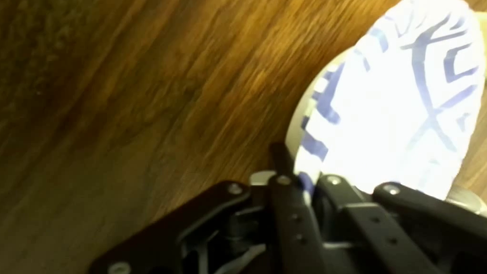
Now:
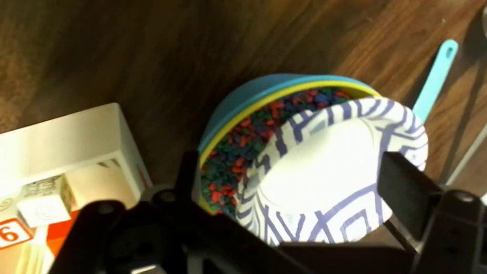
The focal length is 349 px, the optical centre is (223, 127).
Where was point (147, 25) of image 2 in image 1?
out of view
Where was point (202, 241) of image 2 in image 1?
on the gripper
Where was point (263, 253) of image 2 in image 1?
on the gripper
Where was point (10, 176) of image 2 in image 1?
out of view
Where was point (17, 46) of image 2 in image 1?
out of view
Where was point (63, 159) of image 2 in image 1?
out of view
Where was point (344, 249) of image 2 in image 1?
on the gripper
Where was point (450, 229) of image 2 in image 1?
on the gripper
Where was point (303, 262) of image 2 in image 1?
on the gripper
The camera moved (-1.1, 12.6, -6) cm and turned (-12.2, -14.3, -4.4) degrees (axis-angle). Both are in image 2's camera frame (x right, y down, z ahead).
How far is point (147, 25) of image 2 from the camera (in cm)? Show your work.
Same point in image 1: out of view, so can't triangulate
Depth ~ 24.4 cm
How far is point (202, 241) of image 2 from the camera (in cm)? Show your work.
Same point in image 1: it moves with the camera, so can't triangulate
Depth ~ 8.8 cm
